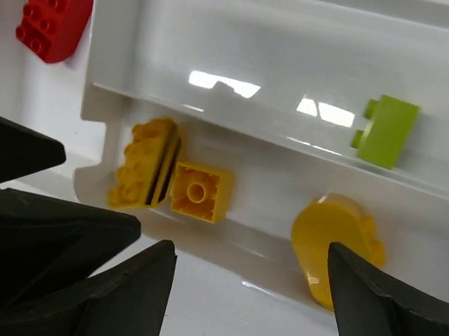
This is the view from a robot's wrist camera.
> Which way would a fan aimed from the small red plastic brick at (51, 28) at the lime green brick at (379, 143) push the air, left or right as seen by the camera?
right
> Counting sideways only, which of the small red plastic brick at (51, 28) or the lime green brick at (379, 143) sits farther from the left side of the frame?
the lime green brick
